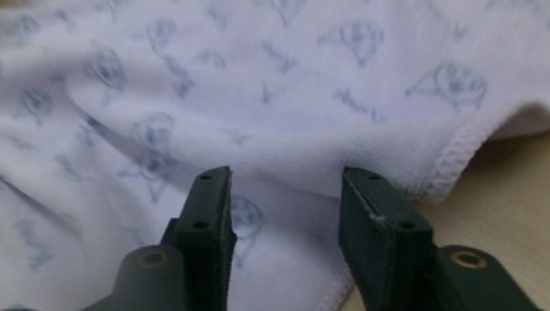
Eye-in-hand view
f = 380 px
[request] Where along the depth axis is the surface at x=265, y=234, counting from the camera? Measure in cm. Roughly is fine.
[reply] Around 15cm.
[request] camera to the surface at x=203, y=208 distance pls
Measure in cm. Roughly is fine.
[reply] Maybe 8cm.
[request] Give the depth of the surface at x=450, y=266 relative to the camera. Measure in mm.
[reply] That's 66mm.
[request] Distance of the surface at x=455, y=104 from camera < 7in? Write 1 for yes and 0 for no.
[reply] 1
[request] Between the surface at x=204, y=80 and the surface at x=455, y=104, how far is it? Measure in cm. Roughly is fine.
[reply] The distance is about 11cm.
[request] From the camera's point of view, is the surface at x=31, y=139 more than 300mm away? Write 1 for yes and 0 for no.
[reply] 0
